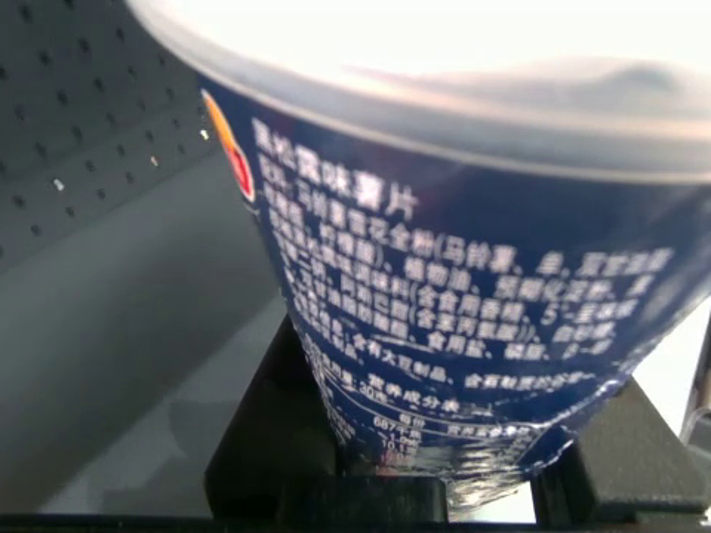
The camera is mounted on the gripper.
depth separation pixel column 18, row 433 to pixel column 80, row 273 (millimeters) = 98
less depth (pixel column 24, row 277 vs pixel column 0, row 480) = pixel column 0, row 480
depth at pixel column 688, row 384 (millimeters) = 461
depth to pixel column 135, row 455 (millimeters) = 213
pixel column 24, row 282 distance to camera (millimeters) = 309
